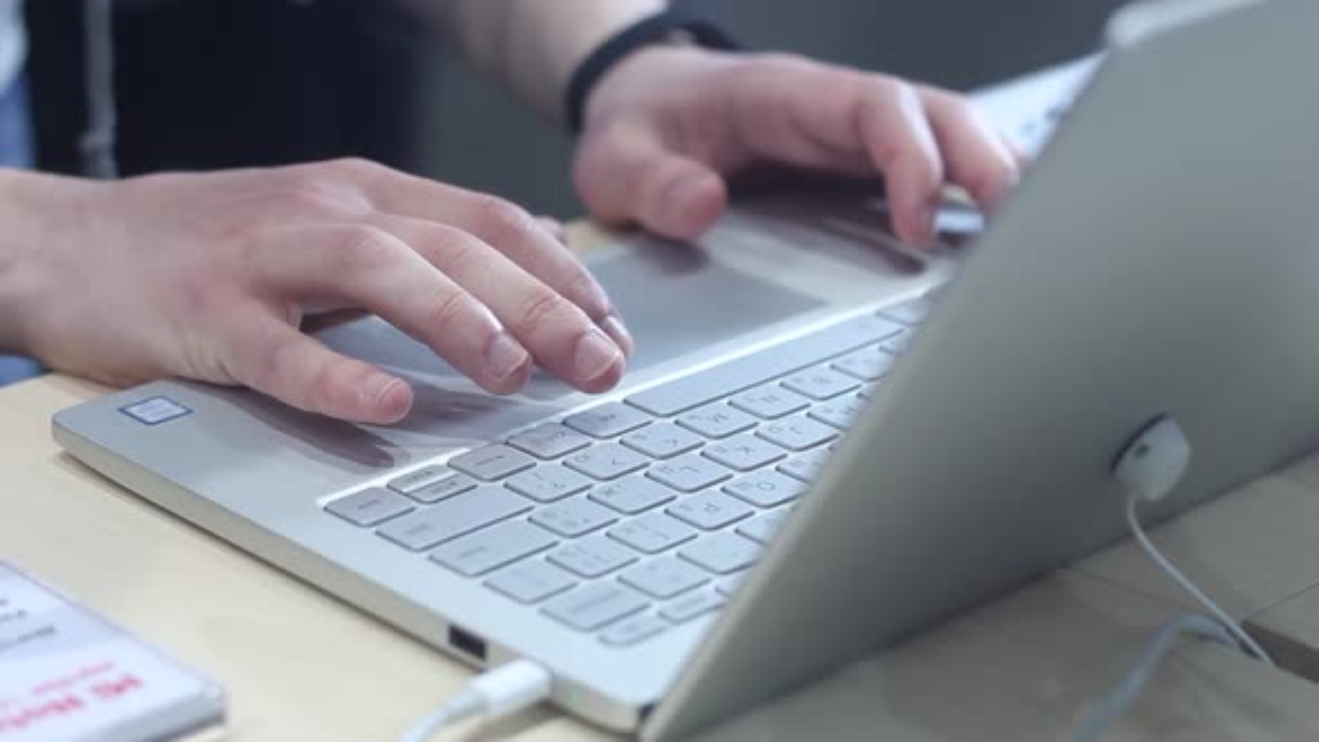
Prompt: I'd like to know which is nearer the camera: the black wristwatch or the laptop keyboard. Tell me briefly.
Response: Pretty sure it's the laptop keyboard.

